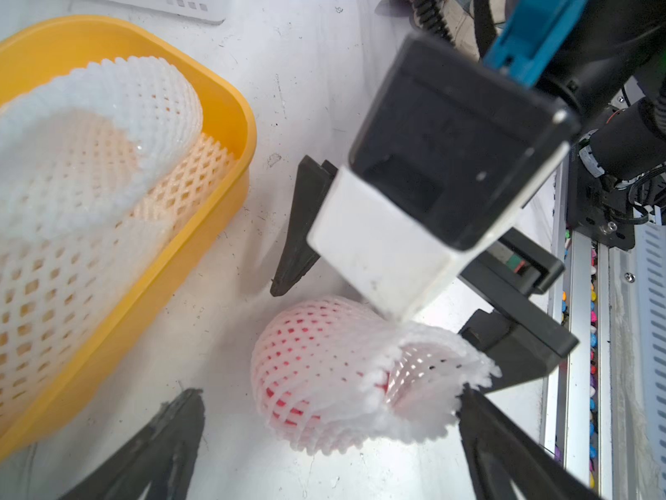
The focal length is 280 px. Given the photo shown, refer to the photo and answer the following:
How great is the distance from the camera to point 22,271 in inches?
4.40

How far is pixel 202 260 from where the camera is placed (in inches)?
8.45

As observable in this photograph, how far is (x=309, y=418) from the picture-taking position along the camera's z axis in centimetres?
11.4

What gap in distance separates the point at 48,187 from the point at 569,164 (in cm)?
43.8

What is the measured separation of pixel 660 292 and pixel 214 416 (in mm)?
432

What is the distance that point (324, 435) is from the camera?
11.3 centimetres

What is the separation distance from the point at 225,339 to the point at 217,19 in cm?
29.9

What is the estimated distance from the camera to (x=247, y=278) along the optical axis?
0.707ft

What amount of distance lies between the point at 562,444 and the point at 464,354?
204 mm

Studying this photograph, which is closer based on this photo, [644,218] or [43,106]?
[43,106]

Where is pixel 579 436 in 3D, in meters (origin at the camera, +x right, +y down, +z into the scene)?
(0.199, 0.140, 0.226)

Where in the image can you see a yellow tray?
[201,242]

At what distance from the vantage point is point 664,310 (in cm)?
27.9

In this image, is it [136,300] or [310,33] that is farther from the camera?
[310,33]

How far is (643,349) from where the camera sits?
26.0 centimetres

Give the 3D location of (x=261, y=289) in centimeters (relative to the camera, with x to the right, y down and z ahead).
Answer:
(-5.5, 2.8, 21.5)

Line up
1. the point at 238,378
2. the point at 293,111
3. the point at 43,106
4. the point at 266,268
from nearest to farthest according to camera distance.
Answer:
the point at 43,106 < the point at 238,378 < the point at 266,268 < the point at 293,111

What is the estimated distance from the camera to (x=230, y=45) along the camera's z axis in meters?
0.290
